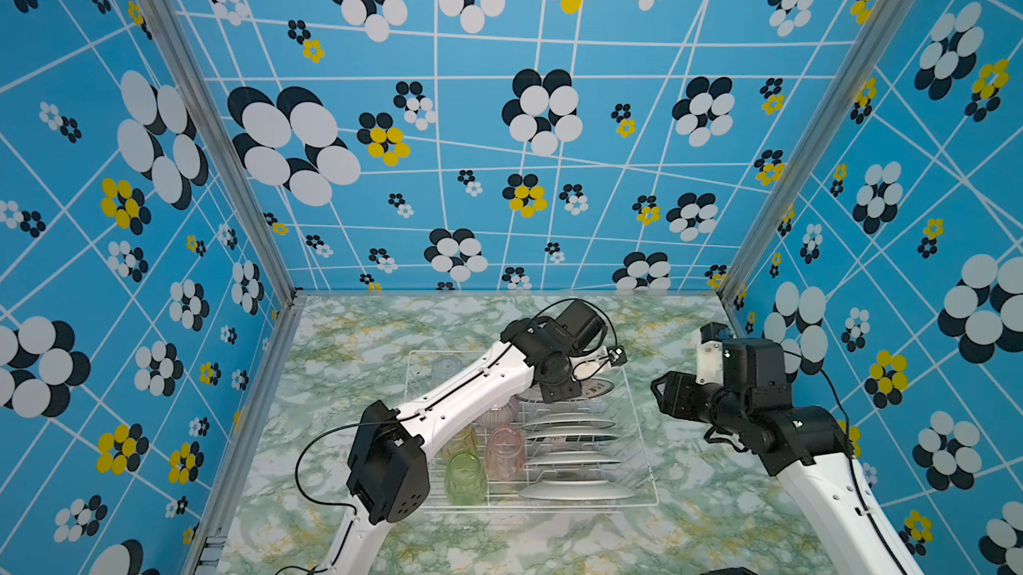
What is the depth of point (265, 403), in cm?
104.4
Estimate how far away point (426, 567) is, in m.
0.805
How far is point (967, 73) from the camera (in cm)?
64.8
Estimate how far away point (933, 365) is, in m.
0.698
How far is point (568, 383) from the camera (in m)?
0.758
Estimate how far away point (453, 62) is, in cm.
83.8
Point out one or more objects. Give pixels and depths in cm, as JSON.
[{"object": "pink drinking glass", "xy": [500, 456], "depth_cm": 82.2}, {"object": "green drinking glass", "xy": [464, 488], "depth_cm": 79.5}]
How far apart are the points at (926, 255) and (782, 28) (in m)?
0.447
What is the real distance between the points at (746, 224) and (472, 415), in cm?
91.4
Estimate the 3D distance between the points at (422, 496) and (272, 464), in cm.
51.8
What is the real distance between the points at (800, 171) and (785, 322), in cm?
32.5
